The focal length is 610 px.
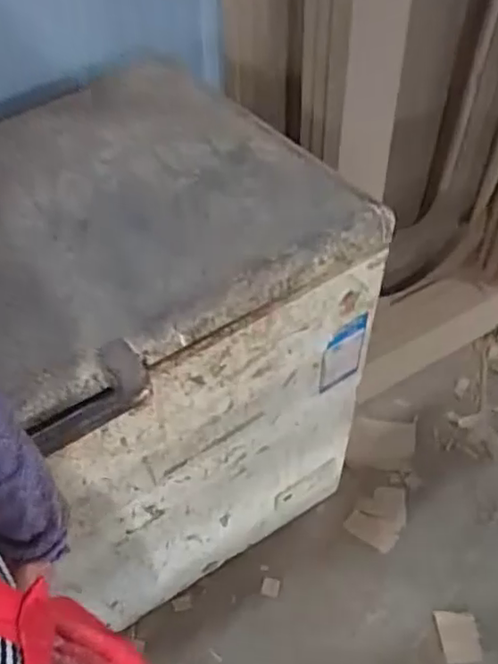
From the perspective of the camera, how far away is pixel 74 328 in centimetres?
94.5

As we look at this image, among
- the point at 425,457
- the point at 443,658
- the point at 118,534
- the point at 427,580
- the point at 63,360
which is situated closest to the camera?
the point at 63,360

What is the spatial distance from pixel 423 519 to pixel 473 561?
0.159 metres

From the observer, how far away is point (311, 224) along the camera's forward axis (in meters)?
0.980

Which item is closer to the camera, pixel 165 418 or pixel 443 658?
pixel 165 418

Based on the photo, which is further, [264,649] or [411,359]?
[411,359]

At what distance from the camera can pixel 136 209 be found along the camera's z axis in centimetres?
101.2

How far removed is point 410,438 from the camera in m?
1.760

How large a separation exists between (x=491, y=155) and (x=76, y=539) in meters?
1.640

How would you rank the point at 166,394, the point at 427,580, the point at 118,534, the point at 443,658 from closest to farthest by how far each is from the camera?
1. the point at 166,394
2. the point at 118,534
3. the point at 443,658
4. the point at 427,580

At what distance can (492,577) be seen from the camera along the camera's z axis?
4.779 feet

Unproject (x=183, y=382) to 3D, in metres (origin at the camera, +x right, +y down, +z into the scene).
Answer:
(-0.099, 0.077, 0.916)

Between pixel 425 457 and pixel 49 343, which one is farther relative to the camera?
pixel 425 457

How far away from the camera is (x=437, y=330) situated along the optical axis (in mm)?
1825

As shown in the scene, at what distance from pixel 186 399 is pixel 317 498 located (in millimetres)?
763

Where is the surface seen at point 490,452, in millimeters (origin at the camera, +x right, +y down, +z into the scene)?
(670, 343, 1739)

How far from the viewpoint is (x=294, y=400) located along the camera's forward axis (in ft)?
3.982

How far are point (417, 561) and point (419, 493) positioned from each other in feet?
0.739

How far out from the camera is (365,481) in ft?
5.426

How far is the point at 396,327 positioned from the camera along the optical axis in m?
1.884

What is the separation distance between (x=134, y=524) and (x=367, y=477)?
2.621 feet

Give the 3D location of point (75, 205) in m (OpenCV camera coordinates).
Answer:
(-0.296, -0.209, 1.067)

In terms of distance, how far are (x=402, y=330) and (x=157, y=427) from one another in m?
1.115
